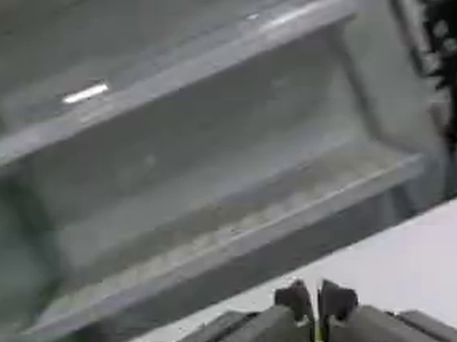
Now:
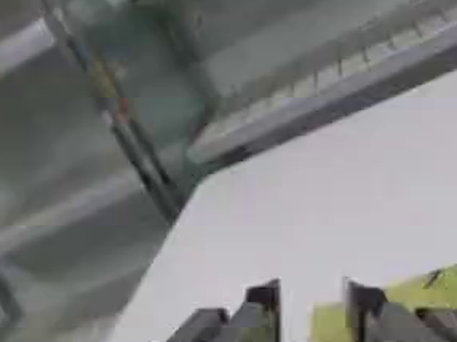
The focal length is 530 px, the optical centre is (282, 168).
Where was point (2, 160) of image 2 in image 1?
out of view
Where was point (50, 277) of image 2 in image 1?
out of view
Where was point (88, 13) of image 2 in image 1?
out of view
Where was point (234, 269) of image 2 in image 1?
out of view
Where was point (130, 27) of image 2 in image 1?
out of view
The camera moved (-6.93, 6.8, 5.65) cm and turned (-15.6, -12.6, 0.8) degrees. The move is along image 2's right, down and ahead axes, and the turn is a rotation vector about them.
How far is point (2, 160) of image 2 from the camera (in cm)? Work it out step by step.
In image 1: out of view, so can't triangulate
Estimated depth ≈ 163.4 cm
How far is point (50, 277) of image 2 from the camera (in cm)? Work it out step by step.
In image 1: out of view, so can't triangulate
Estimated depth ≈ 175.3 cm
